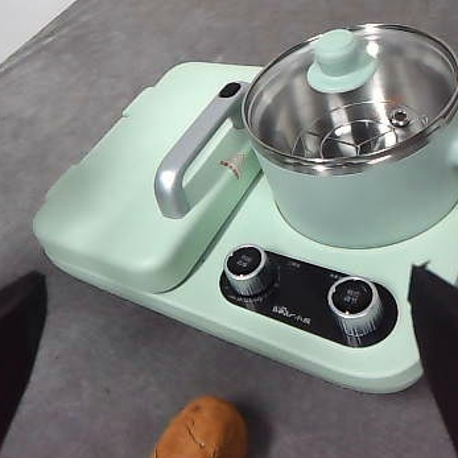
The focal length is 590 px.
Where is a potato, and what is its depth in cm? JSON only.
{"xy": [199, 434], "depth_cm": 38.3}
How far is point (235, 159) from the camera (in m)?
0.51
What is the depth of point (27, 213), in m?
0.69
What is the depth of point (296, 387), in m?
0.43
